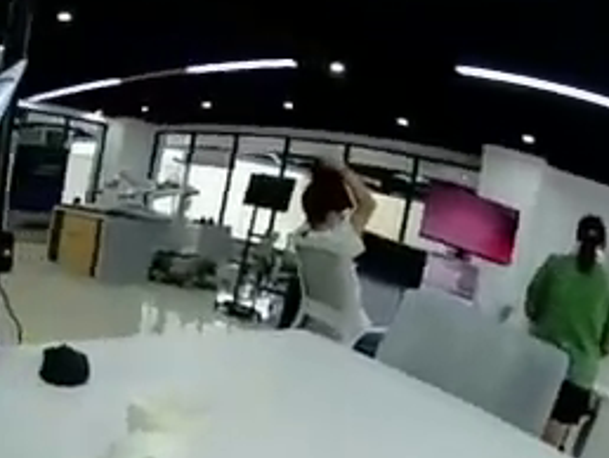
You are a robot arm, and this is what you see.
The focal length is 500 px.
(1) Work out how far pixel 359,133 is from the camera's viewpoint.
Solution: 19.4 feet
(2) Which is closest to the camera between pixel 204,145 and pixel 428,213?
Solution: Pixel 428,213
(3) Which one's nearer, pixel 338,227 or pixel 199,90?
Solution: Pixel 338,227
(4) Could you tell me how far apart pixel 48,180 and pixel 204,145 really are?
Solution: 6.2 feet
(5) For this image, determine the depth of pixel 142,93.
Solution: 19.1 feet
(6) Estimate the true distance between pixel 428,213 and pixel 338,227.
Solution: 3.3 feet
